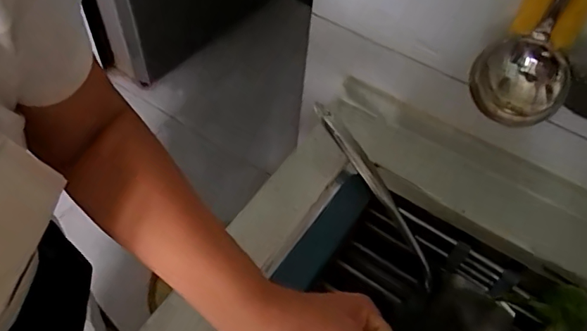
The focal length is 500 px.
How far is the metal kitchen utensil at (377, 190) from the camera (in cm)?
62.0
